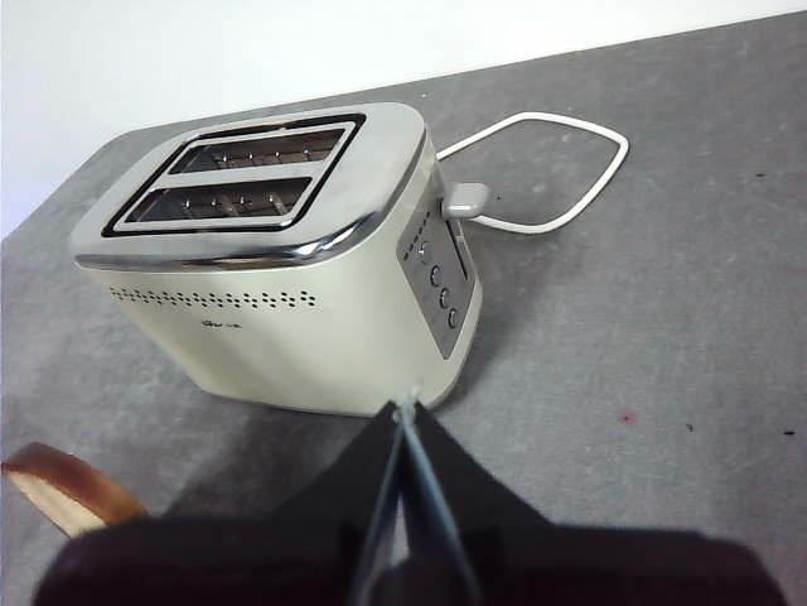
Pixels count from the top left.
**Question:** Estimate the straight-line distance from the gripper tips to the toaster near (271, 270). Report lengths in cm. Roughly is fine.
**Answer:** 19 cm

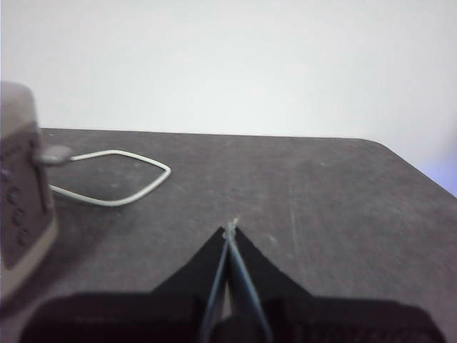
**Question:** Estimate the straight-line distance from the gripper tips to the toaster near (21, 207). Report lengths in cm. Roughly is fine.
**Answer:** 23 cm

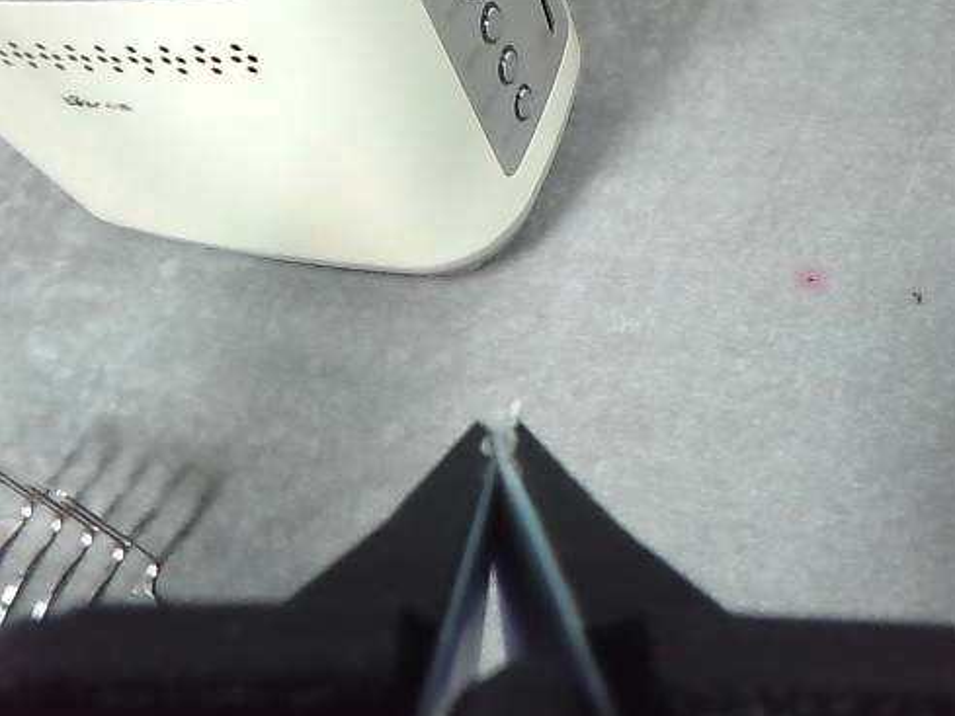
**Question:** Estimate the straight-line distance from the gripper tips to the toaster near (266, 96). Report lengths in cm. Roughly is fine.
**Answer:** 18 cm

